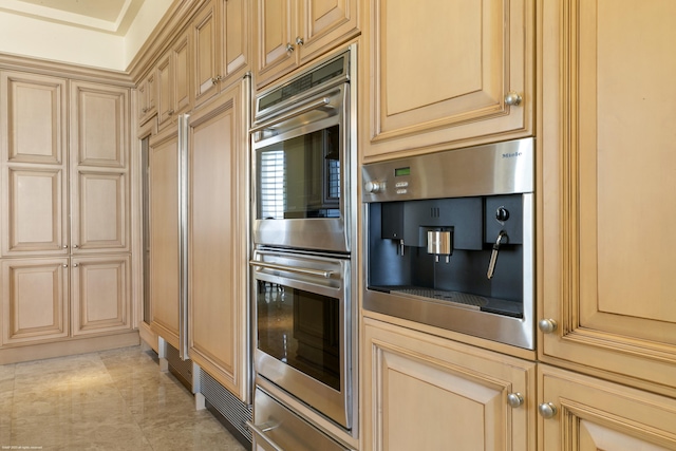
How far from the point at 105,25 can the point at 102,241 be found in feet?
5.97

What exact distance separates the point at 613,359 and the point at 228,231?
1.62 m

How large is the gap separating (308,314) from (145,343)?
283 cm

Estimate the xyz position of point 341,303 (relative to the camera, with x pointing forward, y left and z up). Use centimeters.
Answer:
(133, -1, -23)

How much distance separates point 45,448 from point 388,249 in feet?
6.78

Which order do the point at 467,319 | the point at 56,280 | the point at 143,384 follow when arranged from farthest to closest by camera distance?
1. the point at 56,280
2. the point at 143,384
3. the point at 467,319

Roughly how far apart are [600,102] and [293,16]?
1146mm

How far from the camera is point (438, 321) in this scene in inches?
39.9

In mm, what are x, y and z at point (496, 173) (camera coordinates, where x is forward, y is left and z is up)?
(884, -317, 103)

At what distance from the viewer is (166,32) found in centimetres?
272

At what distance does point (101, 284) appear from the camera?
12.3ft

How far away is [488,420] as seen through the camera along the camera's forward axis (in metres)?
0.91

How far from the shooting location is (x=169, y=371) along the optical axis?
10.6 feet

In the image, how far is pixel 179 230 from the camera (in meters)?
2.59

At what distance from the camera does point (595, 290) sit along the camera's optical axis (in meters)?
0.74

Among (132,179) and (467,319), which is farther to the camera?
(132,179)

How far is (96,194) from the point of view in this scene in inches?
146

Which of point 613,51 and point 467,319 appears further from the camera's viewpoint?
point 467,319

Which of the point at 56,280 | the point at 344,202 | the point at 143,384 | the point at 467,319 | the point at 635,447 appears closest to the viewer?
the point at 635,447

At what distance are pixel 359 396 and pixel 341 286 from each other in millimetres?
316

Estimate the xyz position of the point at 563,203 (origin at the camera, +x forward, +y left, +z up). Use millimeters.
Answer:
(777, -395, 39)

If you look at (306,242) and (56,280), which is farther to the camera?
(56,280)

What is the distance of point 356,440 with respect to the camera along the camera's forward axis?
1.28 meters
